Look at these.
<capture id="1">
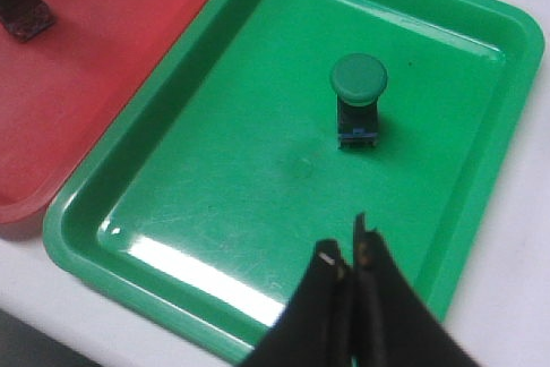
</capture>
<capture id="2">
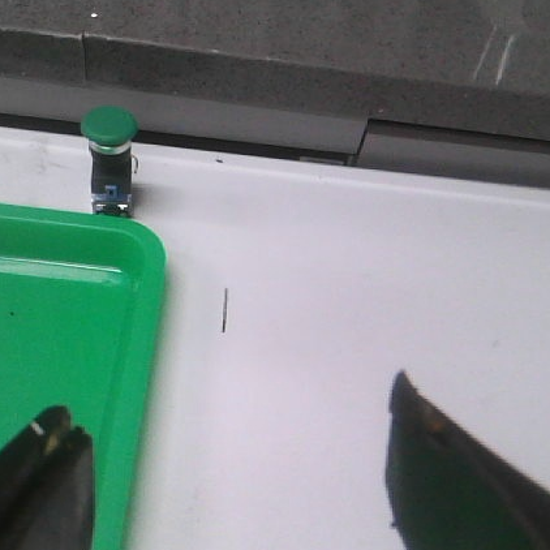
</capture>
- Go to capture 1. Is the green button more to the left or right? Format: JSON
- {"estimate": "right"}
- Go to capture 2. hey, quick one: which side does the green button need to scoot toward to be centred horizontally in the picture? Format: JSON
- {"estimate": "right"}
